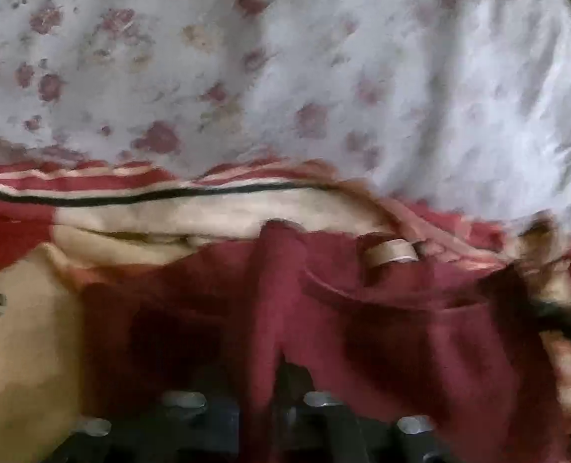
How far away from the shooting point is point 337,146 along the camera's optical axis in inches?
9.64

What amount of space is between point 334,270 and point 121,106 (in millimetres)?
189

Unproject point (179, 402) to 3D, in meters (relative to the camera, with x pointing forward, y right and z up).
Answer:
(0.070, -0.028, -0.046)

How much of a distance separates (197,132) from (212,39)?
71 millimetres

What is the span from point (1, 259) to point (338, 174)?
0.262 metres

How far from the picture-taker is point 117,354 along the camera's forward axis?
0.125 meters

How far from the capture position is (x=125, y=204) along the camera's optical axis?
0.602ft

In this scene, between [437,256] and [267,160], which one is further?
[437,256]

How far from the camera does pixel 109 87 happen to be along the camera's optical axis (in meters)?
0.169

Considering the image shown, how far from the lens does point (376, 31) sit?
8.48 inches

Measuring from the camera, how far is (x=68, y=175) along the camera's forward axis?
0.175 m

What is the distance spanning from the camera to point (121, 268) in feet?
0.538

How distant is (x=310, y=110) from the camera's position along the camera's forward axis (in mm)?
225

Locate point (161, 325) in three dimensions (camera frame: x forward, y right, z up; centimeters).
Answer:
(13.8, -6.1, -4.6)

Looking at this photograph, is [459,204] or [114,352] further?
[459,204]

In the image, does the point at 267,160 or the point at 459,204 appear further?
the point at 459,204

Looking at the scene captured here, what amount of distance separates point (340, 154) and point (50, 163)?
22.6 centimetres
